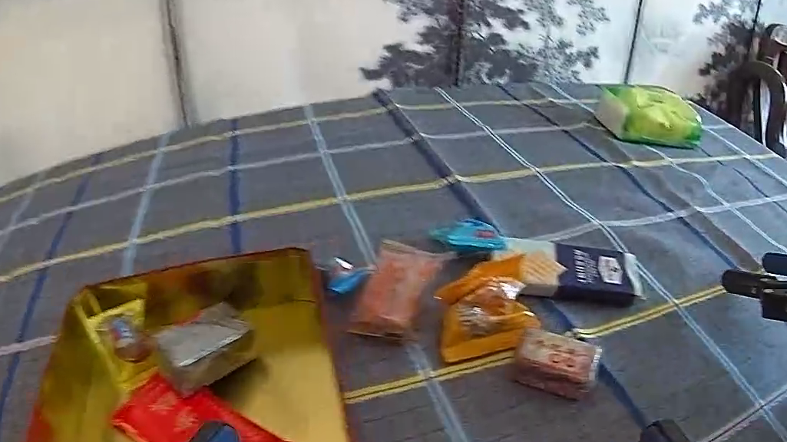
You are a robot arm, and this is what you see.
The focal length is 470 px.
Before the grasp: does the small yellow-wrapped sweet at (484,321) fit within a 2 centimetres grip aperture? Answer yes or no.
No
Along the viewing direction, how far away is the small yellow-wrapped sweet at (484,321) (centimetres)?
29.4 centimetres
I'd like to know the distance between the small yellow-wrapped sweet at (484,321) and the red snack packet at (160,418). Answer in centimetres.
20.5 centimetres
